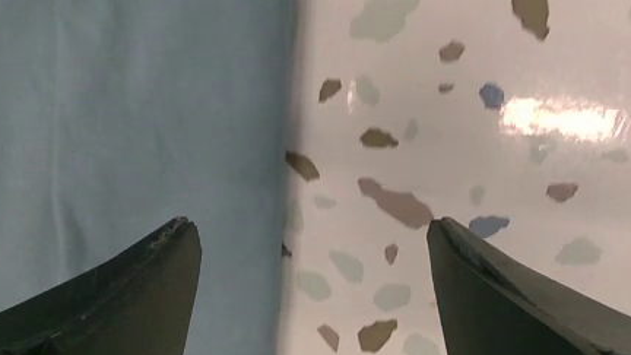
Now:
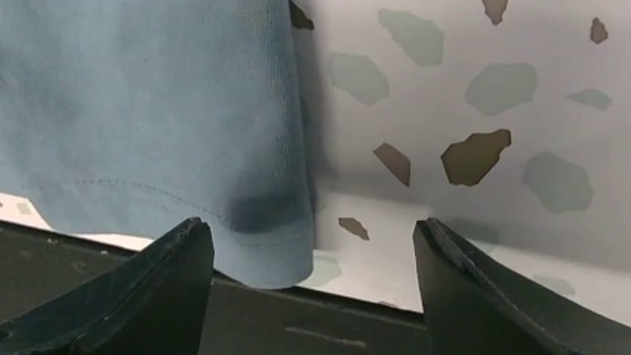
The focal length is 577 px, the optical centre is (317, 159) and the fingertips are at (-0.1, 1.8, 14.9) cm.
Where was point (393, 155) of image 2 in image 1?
[329, 332]
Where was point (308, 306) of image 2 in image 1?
out of view
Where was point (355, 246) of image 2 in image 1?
out of view
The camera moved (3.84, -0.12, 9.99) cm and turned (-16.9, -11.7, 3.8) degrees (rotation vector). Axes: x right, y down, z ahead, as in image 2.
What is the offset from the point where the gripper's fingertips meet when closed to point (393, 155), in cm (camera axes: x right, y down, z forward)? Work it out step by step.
In image 1: (329, 332)
Lens distortion: small
Without the rotation = (329, 332) rotated by (16.9, 11.7, -3.8) degrees = (453, 154)
Parallax in x = 453 - 393 = 60 px
Pixels from centre = 453 - 317 = 136 px
Depth = (focal length × move right - pixels from centre × move ahead) / parallax = (577 × 3.84 - 136 × 9.99) / 60 = (2215.68 - 1358.64) / 60 = 857.04 / 60 = 14.3 cm
Right of the camera = (x - centre x) × depth / focal length = (393 - 317) × 14.3 / 577 = 1.9 cm
Down from the camera = (y - centre y) × depth / focal length = (155 - 159) × 14.3 / 577 = -0.1 cm
From the fingertips = (right, down, depth) - fingertips = (1.9, -0.1, 14.3) - (-0.1, 1.8, 14.9) = (2.0, -1.9, -0.6) cm
Between the fingers? maybe
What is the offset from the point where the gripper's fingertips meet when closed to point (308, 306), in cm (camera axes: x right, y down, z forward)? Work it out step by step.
In image 1: out of view, so can't triangulate
Depth by eye ≈ 19.0 cm
Right of the camera = (x - centre x) × depth / focal length = (308 - 317) × 19.0 / 577 = -0.3 cm
Down from the camera = (y - centre y) × depth / focal length = (306 - 159) × 19.0 / 577 = 4.8 cm
From the fingertips = (right, down, depth) - fingertips = (-0.3, 4.8, 19.0) - (-0.1, 1.8, 14.9) = (-0.2, 3.0, 4.1) cm
Between the fingers? no
